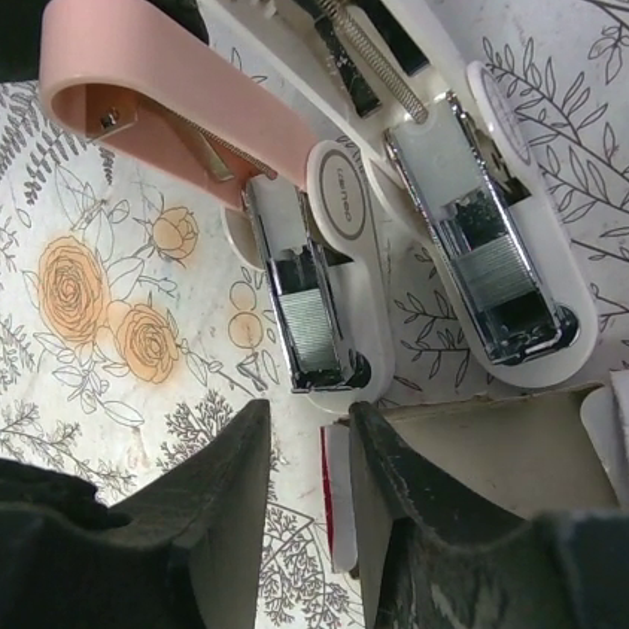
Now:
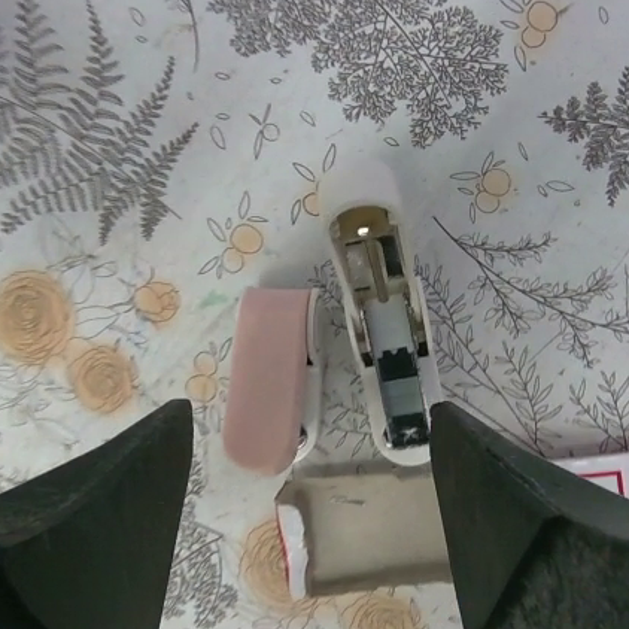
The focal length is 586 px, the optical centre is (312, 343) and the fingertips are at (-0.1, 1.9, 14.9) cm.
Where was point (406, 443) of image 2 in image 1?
[522, 352]
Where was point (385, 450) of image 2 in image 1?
[494, 370]
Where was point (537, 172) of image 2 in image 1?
out of view
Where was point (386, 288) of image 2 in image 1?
[414, 95]
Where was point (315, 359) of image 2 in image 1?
[353, 252]
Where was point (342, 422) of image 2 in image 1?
[430, 338]
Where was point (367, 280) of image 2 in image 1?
[370, 88]
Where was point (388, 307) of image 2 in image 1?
[432, 129]
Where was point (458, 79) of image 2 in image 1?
out of view
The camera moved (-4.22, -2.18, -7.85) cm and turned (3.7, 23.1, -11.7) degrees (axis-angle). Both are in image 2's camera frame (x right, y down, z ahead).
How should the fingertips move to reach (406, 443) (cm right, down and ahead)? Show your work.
Match in image 1: (522, 352)
Lens distortion: small
With the camera's turn undone = (522, 352) rotated by (-3.7, -23.1, 11.7) degrees = (270, 405)
Parallax in x = 270 - 406 = -136 px
Pixels from centre = 270 - 312 = -42 px
Depth = (focal length * move right - pixels from centre * move ahead) / parallax = (586 * (-4.22) - (-42) * (-7.85)) / (-136) = (-2472.92 - 329.7) / (-136) = -2802.62 / (-136) = 20.6 cm
Right of the camera = (x - centre x) * depth / focal length = (406 - 312) * 20.6 / 586 = 3.3 cm
Down from the camera = (y - centre y) * depth / focal length = (443 - 343) * 20.6 / 586 = 3.5 cm
Offset = (right, down, depth) - fingertips = (3.3, 3.5, 20.6) - (-0.1, 1.9, 14.9) = (3.4, 1.6, 5.7) cm
Between the fingers? no
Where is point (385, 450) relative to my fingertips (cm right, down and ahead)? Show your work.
Match in image 1: (494, 370)
Lens distortion: small
With the camera's turn undone = (494, 370) rotated by (-3.7, -23.1, 11.7) degrees = (241, 418)
Parallax in x = 241 - 385 = -144 px
Pixels from centre = 241 - 312 = -71 px
Depth = (focal length * move right - pixels from centre * move ahead) / parallax = (586 * (-4.22) - (-71) * (-7.85)) / (-144) = (-2472.92 - 557.35) / (-144) = -3030.27 / (-144) = 21.0 cm
Right of the camera = (x - centre x) * depth / focal length = (385 - 312) * 21.0 / 586 = 2.6 cm
Down from the camera = (y - centre y) * depth / focal length = (450 - 343) * 21.0 / 586 = 3.8 cm
Offset = (right, down, depth) - fingertips = (2.6, 3.8, 21.0) - (-0.1, 1.9, 14.9) = (2.7, 1.9, 6.1) cm
Between the fingers? no
